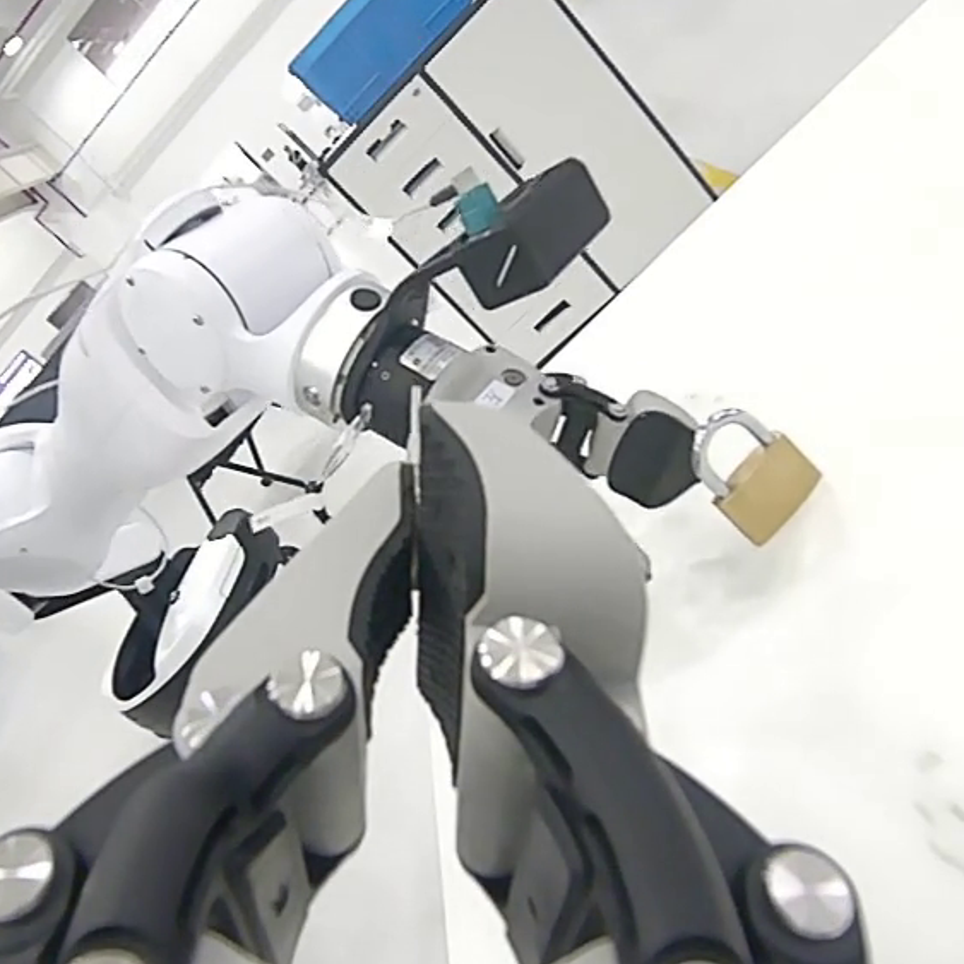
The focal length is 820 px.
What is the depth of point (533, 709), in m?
0.083
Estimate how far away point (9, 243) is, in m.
5.551
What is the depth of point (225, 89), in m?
5.630
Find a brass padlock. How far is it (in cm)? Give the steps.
Position in the image: (769, 485)
Edges: (716, 502), (782, 435)
Size in pixels = sqrt((782 - 716)**2 + (502 - 435)**2) = 94 px
Physical size ~ 4.2 cm
Depth = focal length * physical size / size in pixels = 820 * 4.2 / 94 = 36.6 cm
